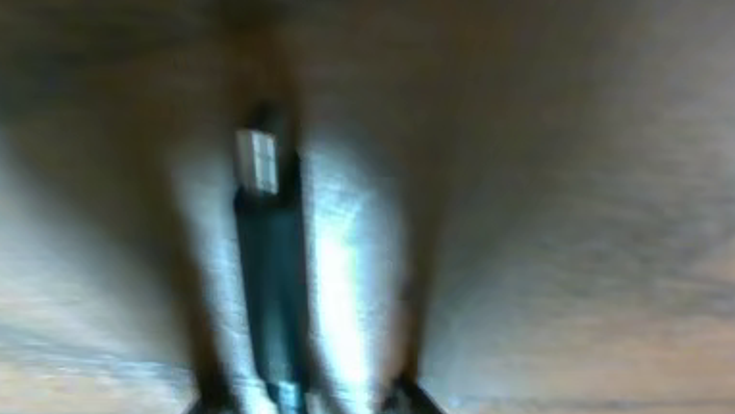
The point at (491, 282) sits 81 mm from the camera.
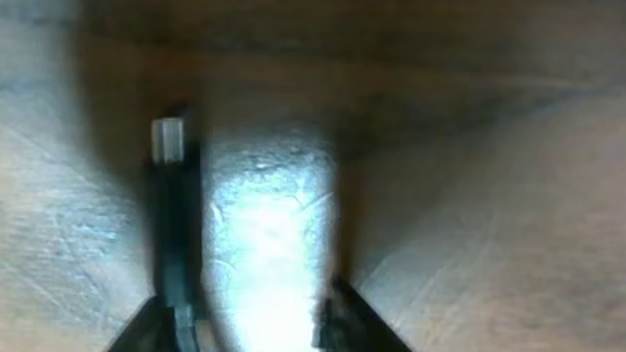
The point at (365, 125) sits 76 mm from the camera.
